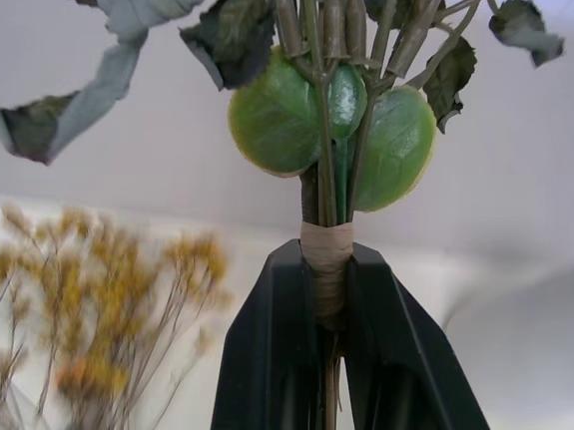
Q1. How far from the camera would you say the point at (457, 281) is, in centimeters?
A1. about 32.0 centimeters

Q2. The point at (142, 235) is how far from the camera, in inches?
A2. about 11.6 inches

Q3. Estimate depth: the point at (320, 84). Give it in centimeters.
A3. about 7.5 centimeters

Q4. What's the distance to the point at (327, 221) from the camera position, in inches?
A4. about 3.2 inches

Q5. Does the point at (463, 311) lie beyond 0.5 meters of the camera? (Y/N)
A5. N

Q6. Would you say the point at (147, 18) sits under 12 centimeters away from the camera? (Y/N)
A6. Y

